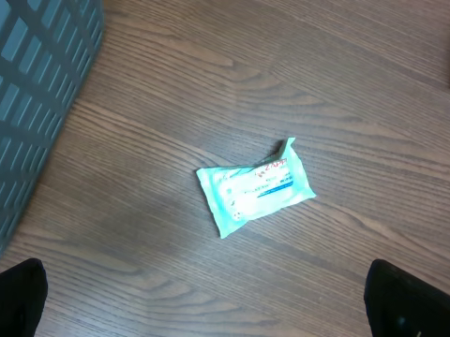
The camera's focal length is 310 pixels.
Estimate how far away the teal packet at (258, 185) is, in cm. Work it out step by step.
Physical span ~ 12.3 cm
Edge pixels: (208, 204), (303, 169)
Span in the image = sqrt((303 - 208)**2 + (204 - 169)**2) = 101 px
Distance from the camera = focal length * physical span / span in the image = 310 * 12.3 / 101 = 37.8 cm
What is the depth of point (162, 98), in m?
0.375
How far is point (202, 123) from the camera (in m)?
0.379
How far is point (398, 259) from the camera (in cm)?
39.5
